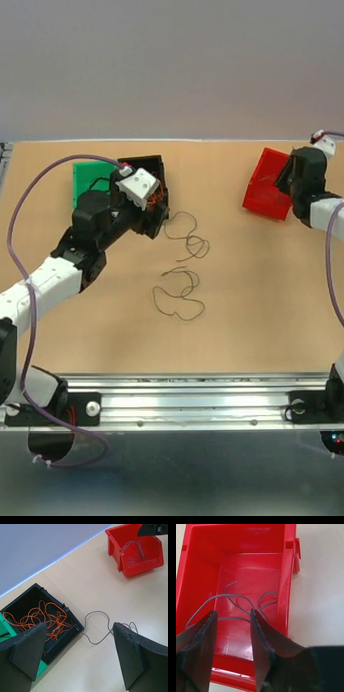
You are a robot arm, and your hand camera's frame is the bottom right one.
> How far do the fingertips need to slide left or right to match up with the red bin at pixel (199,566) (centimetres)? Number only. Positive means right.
-4.2
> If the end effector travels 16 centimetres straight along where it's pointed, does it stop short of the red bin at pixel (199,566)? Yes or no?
no
